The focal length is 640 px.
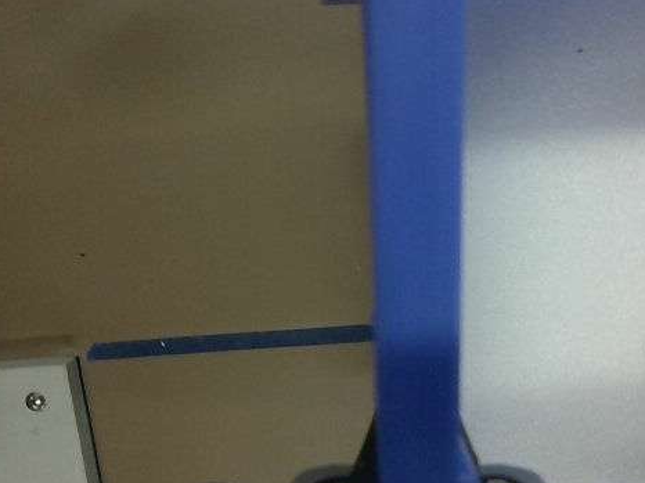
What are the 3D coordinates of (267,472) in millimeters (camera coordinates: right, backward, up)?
(-31, -378, -132)

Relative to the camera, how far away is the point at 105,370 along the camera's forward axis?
0.373 m

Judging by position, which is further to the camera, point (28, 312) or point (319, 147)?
point (28, 312)

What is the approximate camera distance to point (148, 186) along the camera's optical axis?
0.346 m

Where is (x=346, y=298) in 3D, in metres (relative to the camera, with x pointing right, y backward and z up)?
(0.013, -0.351, -0.031)

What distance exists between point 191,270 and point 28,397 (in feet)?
0.383

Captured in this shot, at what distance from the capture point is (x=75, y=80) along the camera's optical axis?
1.102ft

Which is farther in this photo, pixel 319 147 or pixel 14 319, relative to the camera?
pixel 14 319

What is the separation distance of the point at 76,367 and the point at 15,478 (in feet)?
0.246

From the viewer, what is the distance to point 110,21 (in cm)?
32.8

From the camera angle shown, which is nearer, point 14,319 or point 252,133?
point 252,133

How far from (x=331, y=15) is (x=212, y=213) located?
0.121 meters

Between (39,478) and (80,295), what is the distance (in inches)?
4.33

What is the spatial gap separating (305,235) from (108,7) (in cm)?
15.3

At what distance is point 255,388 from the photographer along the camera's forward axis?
367 mm

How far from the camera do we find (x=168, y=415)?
37.6 centimetres

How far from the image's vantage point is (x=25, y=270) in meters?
0.363

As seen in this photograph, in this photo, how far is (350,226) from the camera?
1.123ft

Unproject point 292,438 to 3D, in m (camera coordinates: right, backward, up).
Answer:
(-0.017, -0.372, -0.111)

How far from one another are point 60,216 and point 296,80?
0.482ft

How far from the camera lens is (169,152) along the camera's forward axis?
34.1 cm
